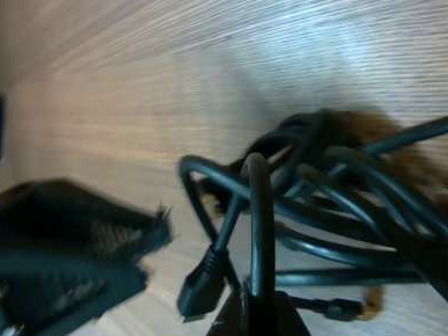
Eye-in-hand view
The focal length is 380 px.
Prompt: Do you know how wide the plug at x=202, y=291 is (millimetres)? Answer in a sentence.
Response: The real-world width of the plug at x=202, y=291 is close to 19 mm.

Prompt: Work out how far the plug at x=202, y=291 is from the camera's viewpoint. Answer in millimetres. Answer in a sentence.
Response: Seen from the camera, the plug at x=202, y=291 lies at a depth of 182 mm.

